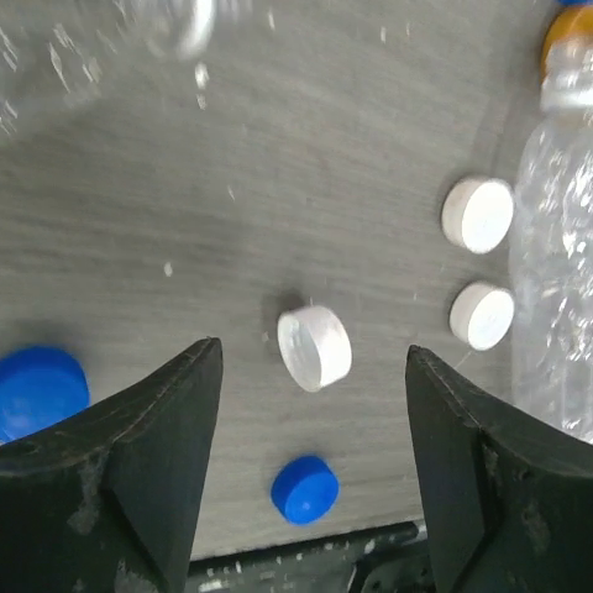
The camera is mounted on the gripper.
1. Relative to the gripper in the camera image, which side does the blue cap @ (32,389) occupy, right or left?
Left
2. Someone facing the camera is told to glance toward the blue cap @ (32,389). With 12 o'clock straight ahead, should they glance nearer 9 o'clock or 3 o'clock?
3 o'clock
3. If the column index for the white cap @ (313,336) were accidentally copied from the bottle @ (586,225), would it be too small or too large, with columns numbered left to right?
Too large
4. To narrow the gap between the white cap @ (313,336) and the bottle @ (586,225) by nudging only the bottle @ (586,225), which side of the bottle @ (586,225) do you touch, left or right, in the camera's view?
Right
